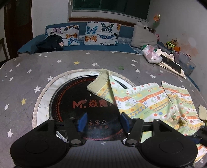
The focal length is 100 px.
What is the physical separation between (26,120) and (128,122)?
233 mm

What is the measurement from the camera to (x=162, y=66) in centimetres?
47.1

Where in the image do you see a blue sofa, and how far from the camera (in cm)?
[127,32], 157.8 cm

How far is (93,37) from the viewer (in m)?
1.462

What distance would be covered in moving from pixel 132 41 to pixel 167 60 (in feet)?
4.572

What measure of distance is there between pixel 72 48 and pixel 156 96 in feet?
4.429

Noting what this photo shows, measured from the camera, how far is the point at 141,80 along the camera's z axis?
337 millimetres

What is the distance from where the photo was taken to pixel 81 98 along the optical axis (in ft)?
0.823

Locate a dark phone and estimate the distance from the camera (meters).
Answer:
(172,64), 0.463 meters

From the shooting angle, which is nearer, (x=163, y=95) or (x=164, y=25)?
(x=163, y=95)

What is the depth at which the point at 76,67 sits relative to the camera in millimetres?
345

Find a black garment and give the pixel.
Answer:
(50, 43)

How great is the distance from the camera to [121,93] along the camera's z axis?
0.869 ft

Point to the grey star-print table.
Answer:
(26, 77)

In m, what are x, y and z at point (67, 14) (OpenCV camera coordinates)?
(-0.688, -1.437, 1.269)

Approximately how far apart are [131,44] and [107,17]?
99.2 cm

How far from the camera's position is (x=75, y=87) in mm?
278

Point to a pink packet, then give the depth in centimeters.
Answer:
(151,54), 44.7 centimeters

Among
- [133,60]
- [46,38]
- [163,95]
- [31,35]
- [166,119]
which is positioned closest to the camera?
[166,119]

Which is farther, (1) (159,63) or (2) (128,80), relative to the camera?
(1) (159,63)

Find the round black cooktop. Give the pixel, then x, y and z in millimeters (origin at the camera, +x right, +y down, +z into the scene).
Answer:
[77,103], at (-67, 32, 239)

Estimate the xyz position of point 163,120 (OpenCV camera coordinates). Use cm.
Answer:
(16.0, 8.0, 21.3)

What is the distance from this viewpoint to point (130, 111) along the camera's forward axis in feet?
0.754
